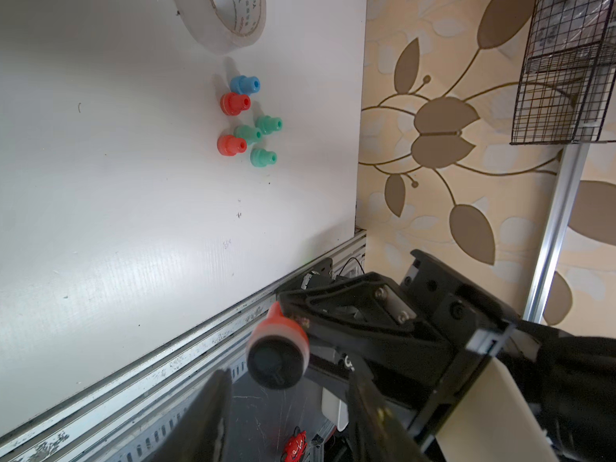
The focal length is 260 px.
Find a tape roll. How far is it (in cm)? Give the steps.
Location: (225, 25)
Endpoints: (186, 27), (264, 27)
Apparent span = 264 - 186 = 78 px
Physical span ≈ 9.0 cm
Depth = focal length * physical span / apparent span = 260 * 9.0 / 78 = 30.0 cm
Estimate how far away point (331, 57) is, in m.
0.52
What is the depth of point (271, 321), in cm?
12.1
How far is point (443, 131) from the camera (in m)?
0.63
